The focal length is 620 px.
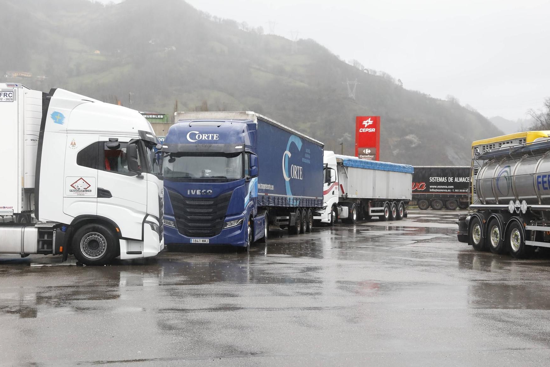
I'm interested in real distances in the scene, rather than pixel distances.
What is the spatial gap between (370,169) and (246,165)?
22.8 m

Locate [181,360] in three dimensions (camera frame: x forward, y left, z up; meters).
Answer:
(5.91, 0.89, -1.68)

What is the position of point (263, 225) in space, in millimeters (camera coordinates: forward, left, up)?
(18805, 363, -1265)

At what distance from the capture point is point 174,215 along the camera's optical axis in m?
15.9

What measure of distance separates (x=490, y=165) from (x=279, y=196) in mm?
6734

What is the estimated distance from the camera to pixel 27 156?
42.2ft

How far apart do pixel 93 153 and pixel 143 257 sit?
2.43 metres

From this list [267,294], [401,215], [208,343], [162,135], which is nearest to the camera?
[208,343]

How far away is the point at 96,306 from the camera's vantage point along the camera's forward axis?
8.59 meters

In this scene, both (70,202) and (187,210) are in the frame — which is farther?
(187,210)

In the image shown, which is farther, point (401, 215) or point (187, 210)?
point (401, 215)

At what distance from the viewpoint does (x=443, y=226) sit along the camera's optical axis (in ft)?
105

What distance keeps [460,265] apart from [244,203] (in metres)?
5.51

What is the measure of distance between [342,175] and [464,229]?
52.2 feet

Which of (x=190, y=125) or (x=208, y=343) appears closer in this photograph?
(x=208, y=343)

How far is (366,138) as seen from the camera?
63.4 metres

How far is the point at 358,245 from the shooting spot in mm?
20107

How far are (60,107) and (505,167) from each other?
463 inches

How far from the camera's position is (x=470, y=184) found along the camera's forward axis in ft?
65.9

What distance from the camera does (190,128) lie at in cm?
1665

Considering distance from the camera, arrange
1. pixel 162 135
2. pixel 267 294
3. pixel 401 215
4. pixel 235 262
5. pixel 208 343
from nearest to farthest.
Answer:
pixel 208 343
pixel 267 294
pixel 235 262
pixel 401 215
pixel 162 135

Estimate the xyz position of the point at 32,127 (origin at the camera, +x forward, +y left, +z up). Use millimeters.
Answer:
(12952, 5072, 1171)

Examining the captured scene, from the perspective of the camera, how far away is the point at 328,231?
91.5 ft
